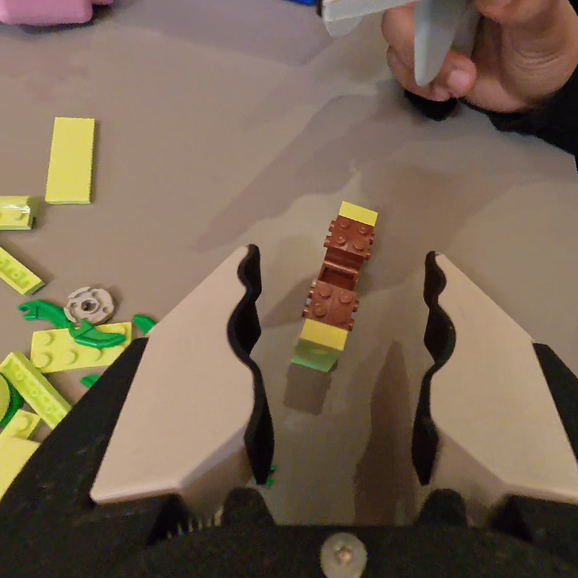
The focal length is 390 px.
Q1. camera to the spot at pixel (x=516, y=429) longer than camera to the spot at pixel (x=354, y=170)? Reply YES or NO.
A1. NO

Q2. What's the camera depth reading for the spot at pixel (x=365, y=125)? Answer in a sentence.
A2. The distance from the camera to the spot at pixel (x=365, y=125) is 23.0 centimeters.

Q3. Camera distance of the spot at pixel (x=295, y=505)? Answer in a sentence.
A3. The z-distance from the camera to the spot at pixel (x=295, y=505) is 14.3 centimeters.

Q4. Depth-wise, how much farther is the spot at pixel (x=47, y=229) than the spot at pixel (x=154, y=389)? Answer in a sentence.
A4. The extra depth of the spot at pixel (x=47, y=229) over the spot at pixel (x=154, y=389) is 9.9 centimeters.

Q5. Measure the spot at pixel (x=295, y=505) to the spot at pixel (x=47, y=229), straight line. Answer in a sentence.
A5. Between the spot at pixel (x=295, y=505) and the spot at pixel (x=47, y=229), the distance is 15.1 centimeters.

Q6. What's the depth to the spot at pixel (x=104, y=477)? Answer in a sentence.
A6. Along the camera's viewing axis, the spot at pixel (x=104, y=477) is 6.9 centimeters out.

